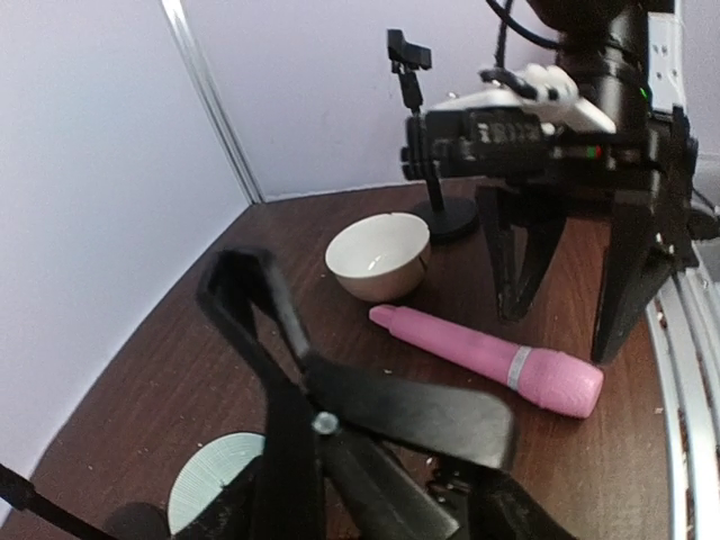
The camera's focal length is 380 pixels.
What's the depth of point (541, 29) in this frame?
About 45.5 centimeters from the camera.
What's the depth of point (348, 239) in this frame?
About 44.0 centimeters from the camera.
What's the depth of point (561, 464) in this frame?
About 22.8 centimeters from the camera.
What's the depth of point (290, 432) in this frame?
About 6.2 centimeters from the camera.
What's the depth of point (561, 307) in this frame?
About 34.1 centimeters from the camera.
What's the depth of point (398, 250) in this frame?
About 44.0 centimeters from the camera.
